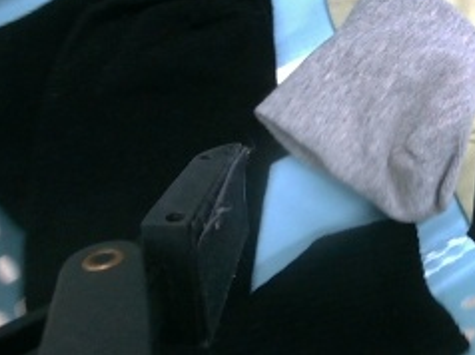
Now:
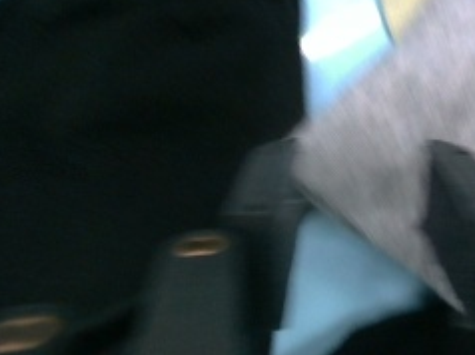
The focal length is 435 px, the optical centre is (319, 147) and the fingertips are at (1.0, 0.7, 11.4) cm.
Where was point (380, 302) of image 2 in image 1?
[339, 216]
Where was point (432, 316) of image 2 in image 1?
[381, 226]
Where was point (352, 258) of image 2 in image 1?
[316, 182]
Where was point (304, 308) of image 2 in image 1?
[278, 223]
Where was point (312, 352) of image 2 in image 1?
[287, 254]
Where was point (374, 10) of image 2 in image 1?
[321, 8]
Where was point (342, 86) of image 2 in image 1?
[302, 59]
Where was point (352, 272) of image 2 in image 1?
[317, 193]
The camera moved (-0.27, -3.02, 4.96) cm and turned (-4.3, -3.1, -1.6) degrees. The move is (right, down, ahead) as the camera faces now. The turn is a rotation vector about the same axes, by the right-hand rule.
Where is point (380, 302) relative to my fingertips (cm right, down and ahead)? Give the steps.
Match in image 1: (339, 216)
Lens distortion: small
Corrected for the turn = (339, 216) rotated by (4.3, 3.1, 1.6) degrees = (361, 184)
Disparity in y = 184 - 302 = -118 px
Pixels from centre = 184 - 147 = 37 px
Depth = (focal length · move down - pixels from centre · move ahead) / disparity = (435 · (-3.02) - 37 · 4.96) / (-118) = (-1313.7 - 183.52) / (-118) = -1497.22 / (-118) = 12.7 cm
Right of the camera = (x - centre x) · depth / focal length = (380 - 319) · 12.7 / 435 = 1.8 cm
Down from the camera = (y - centre y) · depth / focal length = (302 - 147) · 12.7 / 435 = 4.5 cm
Offset = (right, down, depth) - fingertips = (1.8, 4.5, 12.7) - (1.0, 0.7, 11.4) = (0.8, 3.8, 1.3) cm
Between the fingers? no
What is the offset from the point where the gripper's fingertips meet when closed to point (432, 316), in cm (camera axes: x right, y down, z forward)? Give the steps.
Match in image 1: (381, 226)
Lens distortion: small
Corrected for the turn = (381, 226) rotated by (4.3, 3.1, 1.6) degrees = (403, 195)
Disparity in y = 195 - 316 = -121 px
Pixels from centre = 195 - 147 = 48 px
Depth = (focal length · move down - pixels from centre · move ahead) / disparity = (435 · (-3.02) - 48 · 4.96) / (-121) = (-1313.7 - 238.08) / (-121) = -1551.78 / (-121) = 12.8 cm
Right of the camera = (x - centre x) · depth / focal length = (432 - 319) · 12.8 / 435 = 3.3 cm
Down from the camera = (y - centre y) · depth / focal length = (316 - 147) · 12.8 / 435 = 5.0 cm
Offset = (right, down, depth) - fingertips = (3.3, 5.0, 12.8) - (1.0, 0.7, 11.4) = (2.3, 4.3, 1.4) cm
Between the fingers? no
